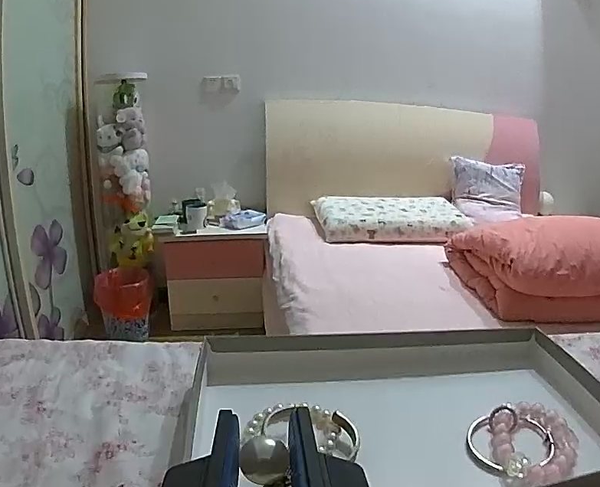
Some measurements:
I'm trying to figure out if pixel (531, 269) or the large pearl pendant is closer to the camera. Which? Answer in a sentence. The large pearl pendant sits closer.
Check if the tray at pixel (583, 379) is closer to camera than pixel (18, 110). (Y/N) Y.
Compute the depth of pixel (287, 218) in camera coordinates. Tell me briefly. Approximately 2.2 m.
